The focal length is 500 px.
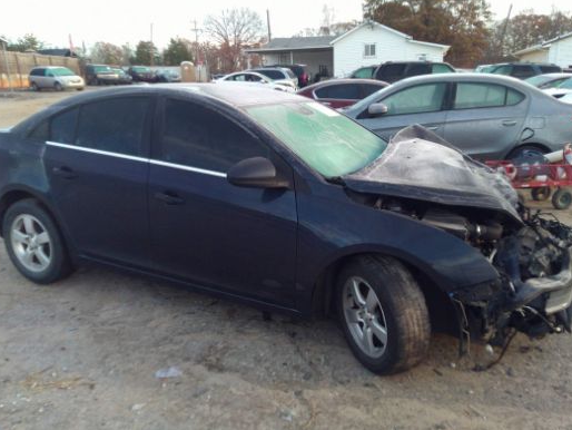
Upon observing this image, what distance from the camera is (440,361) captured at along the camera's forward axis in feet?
10.1

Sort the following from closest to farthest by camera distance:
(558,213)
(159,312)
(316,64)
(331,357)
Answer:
1. (331,357)
2. (159,312)
3. (558,213)
4. (316,64)

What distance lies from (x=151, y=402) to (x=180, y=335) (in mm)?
698

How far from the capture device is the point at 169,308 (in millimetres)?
3833

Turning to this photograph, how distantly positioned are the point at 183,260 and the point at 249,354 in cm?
79

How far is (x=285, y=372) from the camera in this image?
9.91 feet

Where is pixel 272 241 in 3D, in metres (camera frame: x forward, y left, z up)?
(3.09, 0.08, -0.16)

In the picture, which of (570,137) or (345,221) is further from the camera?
(570,137)

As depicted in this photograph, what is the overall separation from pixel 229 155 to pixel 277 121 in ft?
1.40

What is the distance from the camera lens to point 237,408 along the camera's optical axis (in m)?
2.71

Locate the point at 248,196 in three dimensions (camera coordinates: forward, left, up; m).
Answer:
(3.14, 0.23, 0.11)

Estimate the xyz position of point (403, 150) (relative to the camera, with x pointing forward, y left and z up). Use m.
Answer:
(3.73, -0.87, 0.47)

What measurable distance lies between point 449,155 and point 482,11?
4734cm

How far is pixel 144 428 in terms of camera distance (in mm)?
2576

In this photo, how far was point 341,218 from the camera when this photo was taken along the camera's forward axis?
2.89 m

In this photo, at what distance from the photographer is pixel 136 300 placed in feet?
13.1

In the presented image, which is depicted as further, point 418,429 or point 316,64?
point 316,64

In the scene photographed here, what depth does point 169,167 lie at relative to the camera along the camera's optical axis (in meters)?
3.44

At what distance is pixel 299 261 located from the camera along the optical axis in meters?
3.03

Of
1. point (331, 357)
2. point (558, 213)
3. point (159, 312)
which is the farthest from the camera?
point (558, 213)

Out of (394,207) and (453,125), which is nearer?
(394,207)

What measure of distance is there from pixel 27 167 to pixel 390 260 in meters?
3.02

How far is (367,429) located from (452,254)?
3.29 feet
